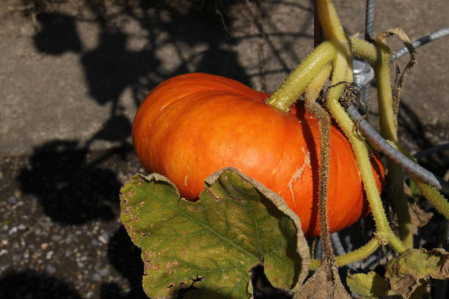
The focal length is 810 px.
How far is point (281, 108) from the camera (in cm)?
81.1
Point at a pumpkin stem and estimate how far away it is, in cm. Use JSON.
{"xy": [323, 153], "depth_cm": 70.2}
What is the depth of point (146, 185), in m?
0.73
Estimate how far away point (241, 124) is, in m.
0.77
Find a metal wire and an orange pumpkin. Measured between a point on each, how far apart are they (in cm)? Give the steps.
Metal wire: pixel (396, 152), depth ≈ 71.9 cm
Orange pumpkin: pixel (245, 144), depth ≈ 76.0 cm
Difference across the image ≈ 13.4 cm
Depth difference = 76.0 - 71.9 = 4.1 cm
Total distance = sqrt(difference across the image^2 + depth difference^2) = sqrt(13.4^2 + 4.1^2) = 14.0 cm
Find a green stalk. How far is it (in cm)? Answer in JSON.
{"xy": [393, 137], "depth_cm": 86.9}
